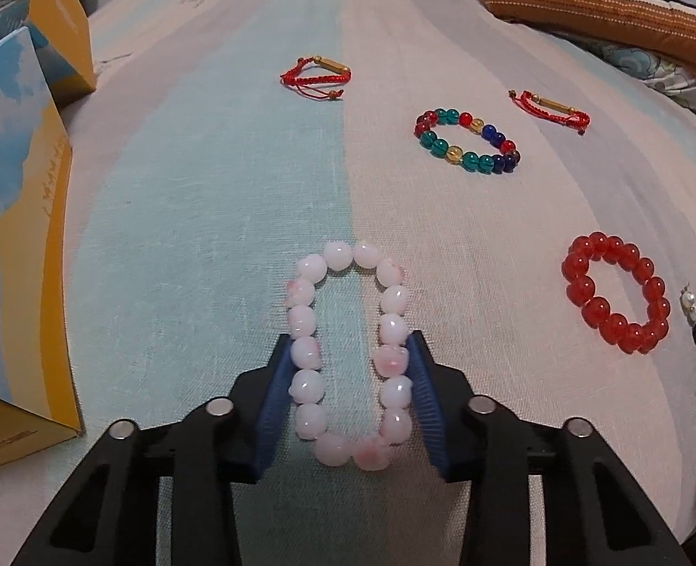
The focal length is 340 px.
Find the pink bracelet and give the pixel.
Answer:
(346, 354)

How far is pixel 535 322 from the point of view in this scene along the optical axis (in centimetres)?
12.6

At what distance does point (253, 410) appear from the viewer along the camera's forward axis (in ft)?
0.267

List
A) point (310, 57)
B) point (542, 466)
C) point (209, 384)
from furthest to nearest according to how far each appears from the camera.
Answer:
point (310, 57) > point (209, 384) > point (542, 466)

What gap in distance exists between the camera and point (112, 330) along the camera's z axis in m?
0.119

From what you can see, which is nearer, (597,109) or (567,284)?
(567,284)

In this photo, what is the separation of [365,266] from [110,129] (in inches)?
9.37

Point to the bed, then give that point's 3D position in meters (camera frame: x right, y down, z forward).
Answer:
(220, 189), at (-0.065, -0.047, 0.159)

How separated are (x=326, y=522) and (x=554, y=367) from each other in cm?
10.4

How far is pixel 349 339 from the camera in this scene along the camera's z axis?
0.121m

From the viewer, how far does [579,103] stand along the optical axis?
10.38 inches

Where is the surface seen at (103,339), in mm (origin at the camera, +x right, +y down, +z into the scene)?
(-105, 26, 116)

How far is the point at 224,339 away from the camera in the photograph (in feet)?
0.393

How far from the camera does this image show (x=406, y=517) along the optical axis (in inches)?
3.49

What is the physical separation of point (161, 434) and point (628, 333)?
0.189 meters

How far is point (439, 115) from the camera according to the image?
19.5 centimetres

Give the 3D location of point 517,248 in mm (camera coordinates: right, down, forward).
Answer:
(81, -16, 146)

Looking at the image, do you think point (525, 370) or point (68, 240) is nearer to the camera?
point (525, 370)

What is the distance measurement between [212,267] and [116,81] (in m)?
0.345
